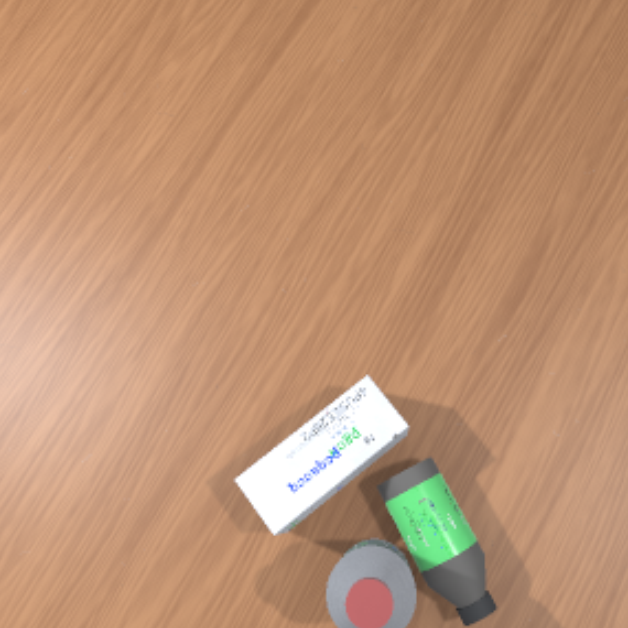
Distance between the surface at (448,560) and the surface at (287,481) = 14.0 cm
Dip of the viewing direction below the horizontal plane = 73°
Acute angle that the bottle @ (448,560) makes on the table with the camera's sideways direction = 63°
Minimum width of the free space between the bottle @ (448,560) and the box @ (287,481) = 1.9 cm
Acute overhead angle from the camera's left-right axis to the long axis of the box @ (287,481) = 37°
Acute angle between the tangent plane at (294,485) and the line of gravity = 90°
